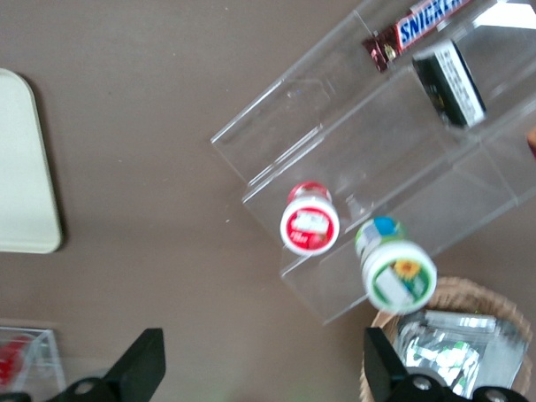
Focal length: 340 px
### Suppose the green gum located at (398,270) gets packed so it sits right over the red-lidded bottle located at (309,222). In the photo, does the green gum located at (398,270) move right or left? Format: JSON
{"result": "left"}

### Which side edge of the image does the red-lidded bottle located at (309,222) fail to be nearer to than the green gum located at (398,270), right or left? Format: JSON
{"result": "right"}

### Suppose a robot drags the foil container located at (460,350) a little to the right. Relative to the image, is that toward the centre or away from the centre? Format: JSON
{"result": "away from the centre"}

